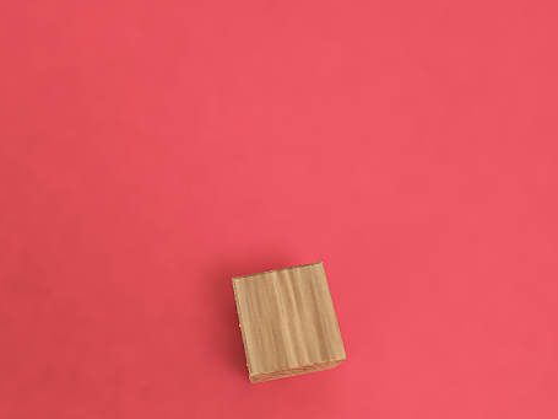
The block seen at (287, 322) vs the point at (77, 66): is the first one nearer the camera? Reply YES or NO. YES
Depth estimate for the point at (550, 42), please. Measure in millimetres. about 238mm
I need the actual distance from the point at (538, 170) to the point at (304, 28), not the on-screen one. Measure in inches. about 4.4in
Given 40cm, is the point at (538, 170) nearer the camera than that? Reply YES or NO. YES
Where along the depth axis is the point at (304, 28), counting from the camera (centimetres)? about 23.7cm
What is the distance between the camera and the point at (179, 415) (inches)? about 6.8in
